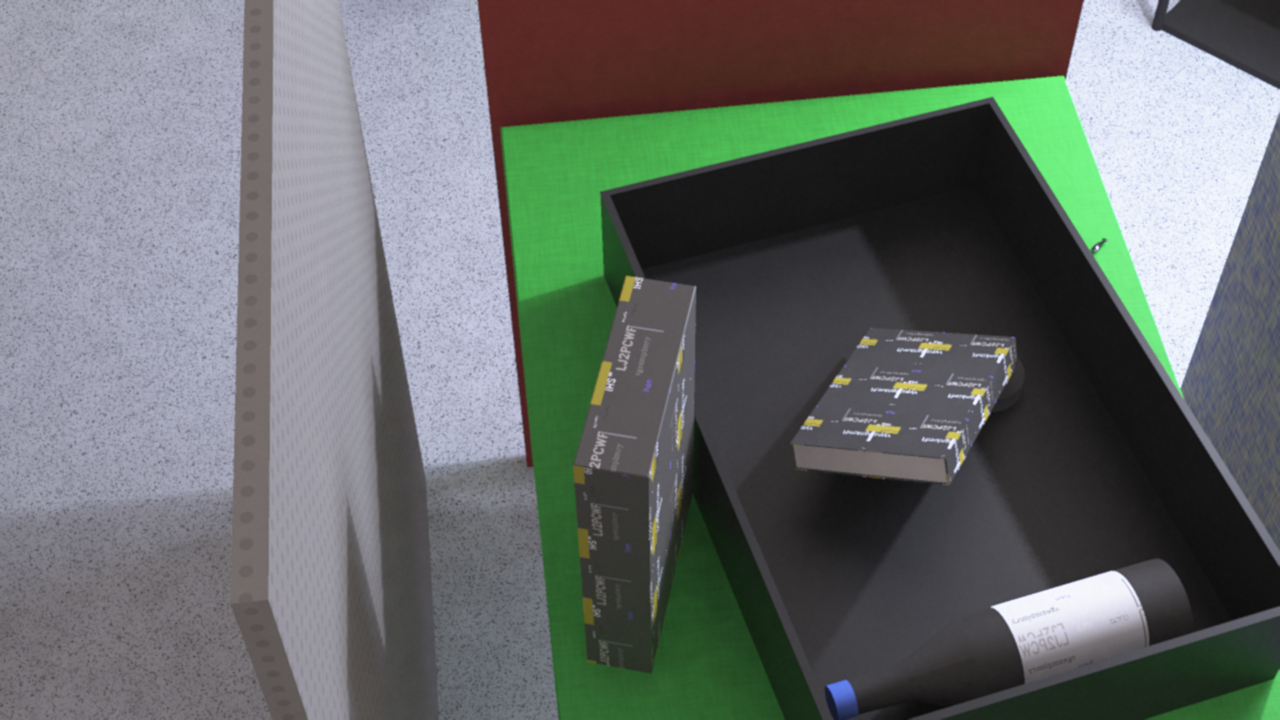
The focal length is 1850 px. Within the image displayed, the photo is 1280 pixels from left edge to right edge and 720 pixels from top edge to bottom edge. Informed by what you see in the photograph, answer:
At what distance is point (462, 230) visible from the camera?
274.0cm

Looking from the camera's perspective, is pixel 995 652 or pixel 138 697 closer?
pixel 995 652

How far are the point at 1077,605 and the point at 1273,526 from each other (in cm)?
83.5

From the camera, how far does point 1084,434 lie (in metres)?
1.696

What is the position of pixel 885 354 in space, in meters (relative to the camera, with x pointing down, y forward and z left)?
(-0.005, 1.697, -0.225)

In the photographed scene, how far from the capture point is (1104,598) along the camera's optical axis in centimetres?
150.2

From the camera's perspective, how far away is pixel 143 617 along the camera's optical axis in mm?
2341

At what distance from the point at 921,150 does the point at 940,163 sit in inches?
1.37

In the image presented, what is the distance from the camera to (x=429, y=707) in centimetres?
210.0

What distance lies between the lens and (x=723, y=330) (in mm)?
1777

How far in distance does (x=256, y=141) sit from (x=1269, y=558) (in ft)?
2.822

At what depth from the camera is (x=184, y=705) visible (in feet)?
7.426

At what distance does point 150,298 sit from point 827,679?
57.37 inches

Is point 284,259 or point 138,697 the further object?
point 138,697

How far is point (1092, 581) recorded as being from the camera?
152.2 cm

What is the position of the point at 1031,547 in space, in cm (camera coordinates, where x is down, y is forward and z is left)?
(16.4, 162.2, -34.3)

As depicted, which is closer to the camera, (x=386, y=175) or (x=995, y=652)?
(x=995, y=652)
